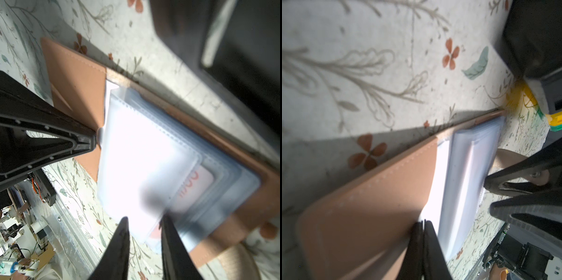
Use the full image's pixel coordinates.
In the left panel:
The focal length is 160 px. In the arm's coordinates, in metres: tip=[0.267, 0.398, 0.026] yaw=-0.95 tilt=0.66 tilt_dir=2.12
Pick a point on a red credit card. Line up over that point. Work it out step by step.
Red credit card: pixel (194, 189)
Going straight down, the gripper lands at: (154, 219)
Gap right in the picture ≈ 0.022 m
Gap up in the picture ≈ 0.032 m
Picture right, in the arm's axes = (cos(yaw), sin(yaw)) = (cos(-0.95), sin(-0.95)) = (0.582, -0.813)
Picture up, in the arm's axes = (-sin(yaw), cos(yaw)) = (0.813, 0.582)
Move = gap right · picture right + gap up · picture up = 0.022 · (0.582, -0.813) + 0.032 · (0.813, 0.582) = (0.039, 0.001) m
Goal = tip + move = (0.267, 0.398) + (0.039, 0.001) = (0.306, 0.399) m
Distance to move = √(0.039² + 0.001²) = 0.039 m
Lined up before the move (within 0.02 m)? 0.039 ≥ 0.02, so no
